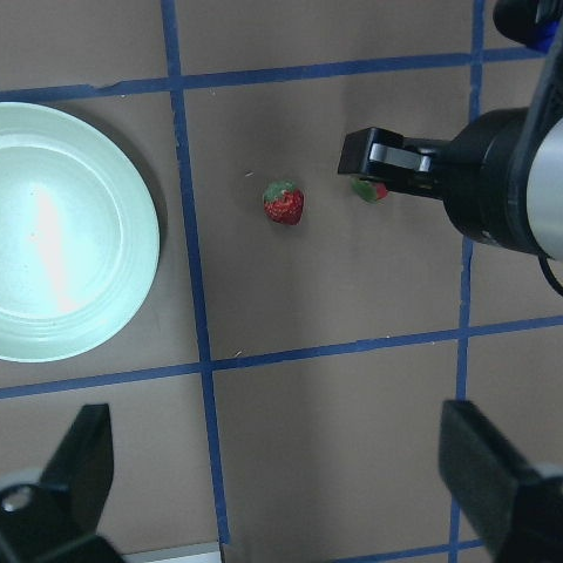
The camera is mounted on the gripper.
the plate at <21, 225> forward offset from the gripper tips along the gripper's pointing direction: 27.3 cm
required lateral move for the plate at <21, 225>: Left
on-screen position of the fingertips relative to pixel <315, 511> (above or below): Above
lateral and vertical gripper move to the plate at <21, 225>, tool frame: 18.3 cm to the left and 2.5 cm up
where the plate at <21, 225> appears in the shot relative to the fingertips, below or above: Above
